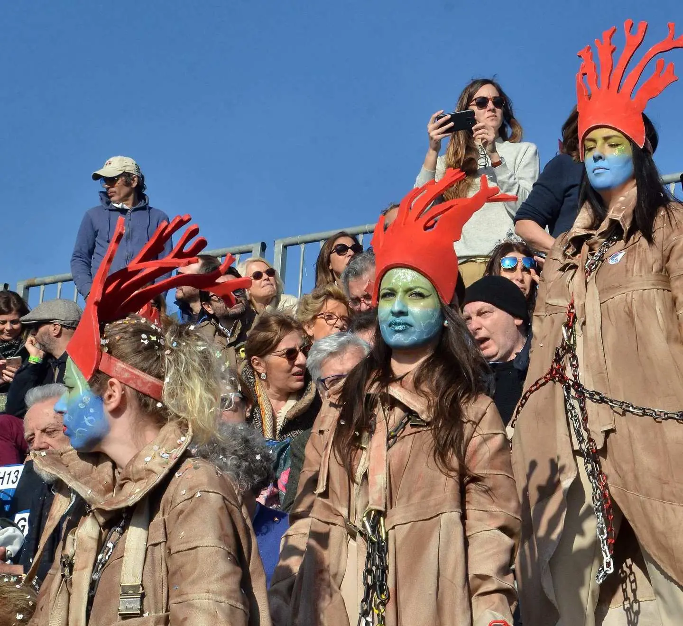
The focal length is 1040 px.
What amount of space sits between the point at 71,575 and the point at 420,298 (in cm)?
170

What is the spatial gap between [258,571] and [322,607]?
44cm

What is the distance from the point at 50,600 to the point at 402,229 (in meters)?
2.00

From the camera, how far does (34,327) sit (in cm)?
828

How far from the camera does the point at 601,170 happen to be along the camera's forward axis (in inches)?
173

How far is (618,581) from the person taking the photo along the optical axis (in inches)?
159

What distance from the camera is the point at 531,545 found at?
158 inches

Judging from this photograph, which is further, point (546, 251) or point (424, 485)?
point (546, 251)

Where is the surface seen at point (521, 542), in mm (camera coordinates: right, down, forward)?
(711, 905, 4086)

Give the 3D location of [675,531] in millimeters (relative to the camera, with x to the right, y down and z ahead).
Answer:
(1181, 776, 3670)

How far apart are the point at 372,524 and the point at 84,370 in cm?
114

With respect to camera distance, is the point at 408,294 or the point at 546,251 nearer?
the point at 408,294

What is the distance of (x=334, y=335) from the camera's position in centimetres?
559

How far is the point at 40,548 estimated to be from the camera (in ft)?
13.2

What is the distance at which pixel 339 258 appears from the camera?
7500 mm

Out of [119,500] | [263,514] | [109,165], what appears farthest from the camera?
[109,165]

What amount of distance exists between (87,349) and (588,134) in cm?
232

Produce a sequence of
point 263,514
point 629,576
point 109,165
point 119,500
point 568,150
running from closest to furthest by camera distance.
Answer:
point 119,500
point 629,576
point 263,514
point 568,150
point 109,165

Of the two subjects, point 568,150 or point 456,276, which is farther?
point 568,150

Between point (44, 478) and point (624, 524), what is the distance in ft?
9.25

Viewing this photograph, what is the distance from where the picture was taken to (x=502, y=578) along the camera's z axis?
3.44 m

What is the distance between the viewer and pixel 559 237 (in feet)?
15.1

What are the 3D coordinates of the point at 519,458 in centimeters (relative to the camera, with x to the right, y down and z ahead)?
(72, 59, 420)
